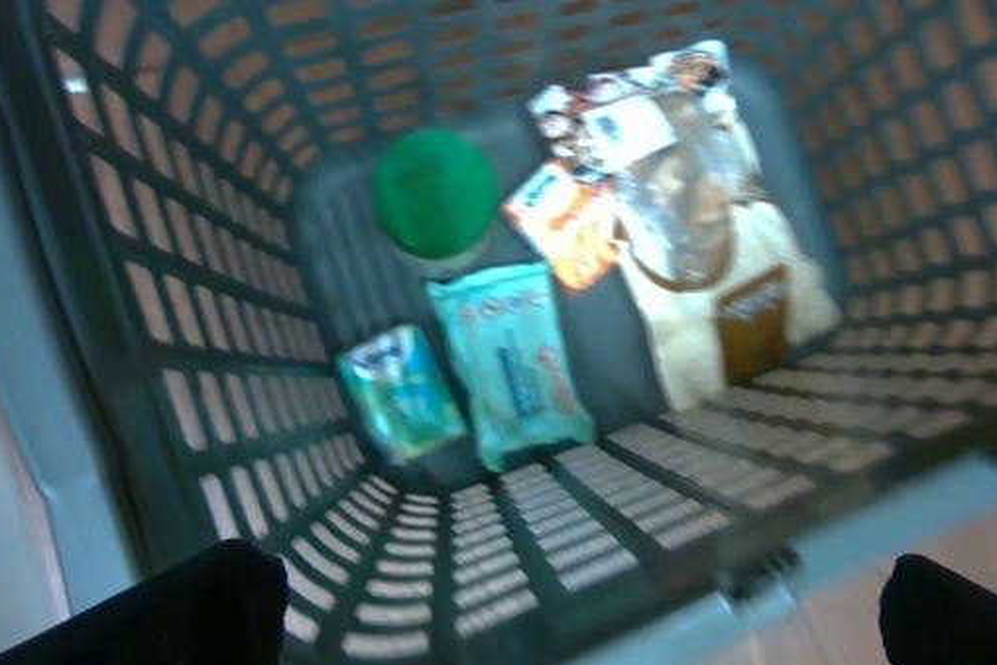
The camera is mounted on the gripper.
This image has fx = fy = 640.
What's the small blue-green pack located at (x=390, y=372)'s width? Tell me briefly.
About 50 mm across.
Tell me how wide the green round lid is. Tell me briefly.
It measures about 66 mm.
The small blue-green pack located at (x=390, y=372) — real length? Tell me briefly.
That's around 75 mm.
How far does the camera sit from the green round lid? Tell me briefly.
339 mm, roughly.
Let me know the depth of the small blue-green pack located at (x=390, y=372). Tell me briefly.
Roughly 382 mm.
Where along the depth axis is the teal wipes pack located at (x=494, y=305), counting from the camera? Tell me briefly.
I'd say 404 mm.
